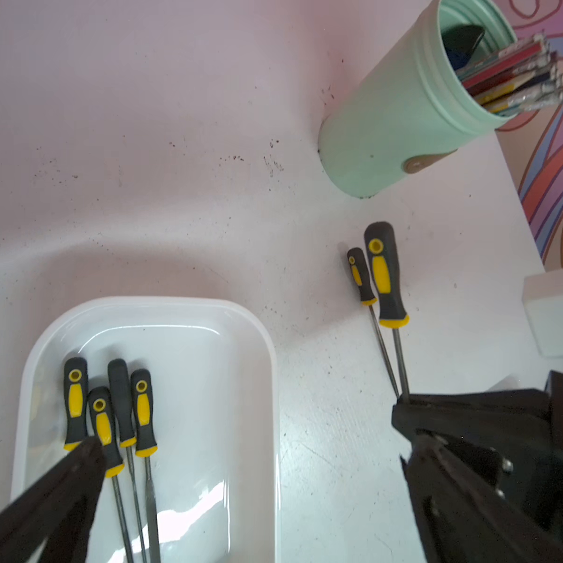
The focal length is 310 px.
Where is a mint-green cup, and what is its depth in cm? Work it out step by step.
Position in the image: (408, 116)
Endpoints: (379, 62), (468, 141)
Apparent size = √((468 - 379)² + (141 - 62)²) = 119 px
True size ≈ 10.1 cm
Distance from the camera = focal length · true size / apparent size = 310 · 10.1 / 119 = 26.3 cm
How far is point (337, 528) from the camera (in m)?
0.31
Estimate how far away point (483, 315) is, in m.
0.43
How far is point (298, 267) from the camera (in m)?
0.34
